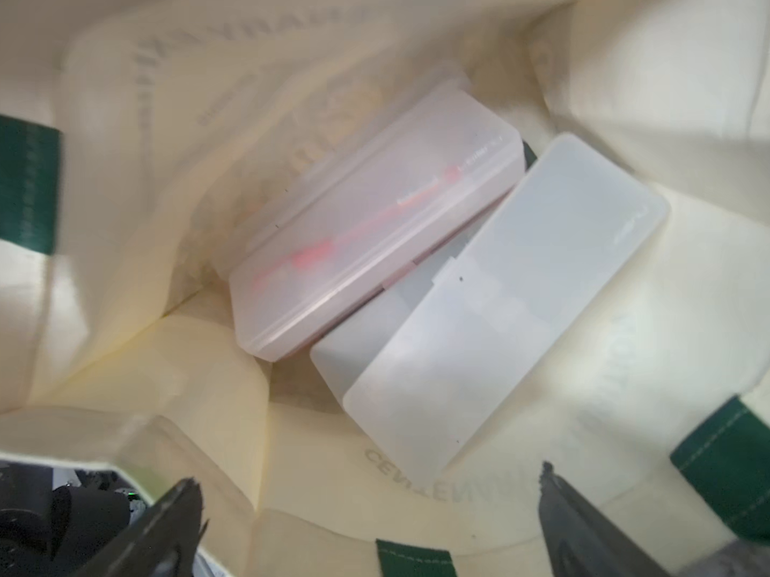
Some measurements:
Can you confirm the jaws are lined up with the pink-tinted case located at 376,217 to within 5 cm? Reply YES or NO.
YES
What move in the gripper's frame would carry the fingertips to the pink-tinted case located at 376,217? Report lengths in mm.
right: 2; up: 28; forward: 150
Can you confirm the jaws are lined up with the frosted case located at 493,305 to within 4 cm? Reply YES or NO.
NO
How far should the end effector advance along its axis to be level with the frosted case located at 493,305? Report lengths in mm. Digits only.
116
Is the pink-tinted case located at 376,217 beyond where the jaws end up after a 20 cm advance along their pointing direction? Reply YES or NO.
NO
